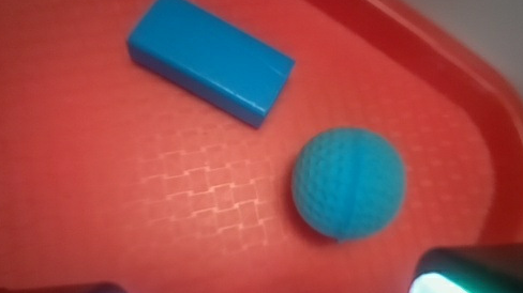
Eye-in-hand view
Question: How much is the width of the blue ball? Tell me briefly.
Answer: That'd be about 1.5 inches.

